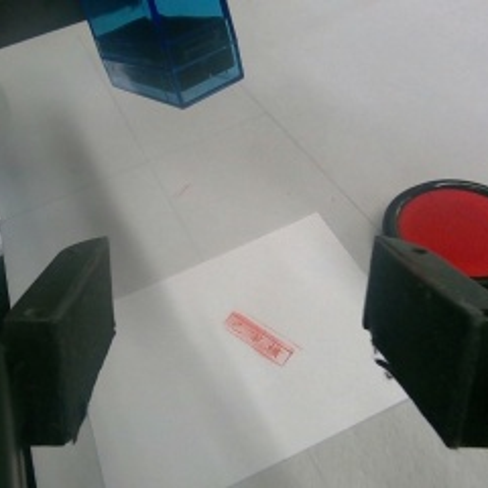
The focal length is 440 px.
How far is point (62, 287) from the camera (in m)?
0.08
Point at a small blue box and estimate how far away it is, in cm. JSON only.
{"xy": [167, 39], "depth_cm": 10.8}
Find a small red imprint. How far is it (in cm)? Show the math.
Position in the image: (253, 334)
Endpoints: (227, 317), (288, 358)
Size in the image = √((288 - 227)² + (358 - 317)²) = 73 px
True size ≈ 3.5 cm
Depth = focal length · true size / size in the image = 440 · 3.5 / 73 = 21.1 cm
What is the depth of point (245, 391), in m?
0.20
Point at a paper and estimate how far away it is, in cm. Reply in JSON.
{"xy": [240, 375], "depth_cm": 19.9}
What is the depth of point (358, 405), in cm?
18.3
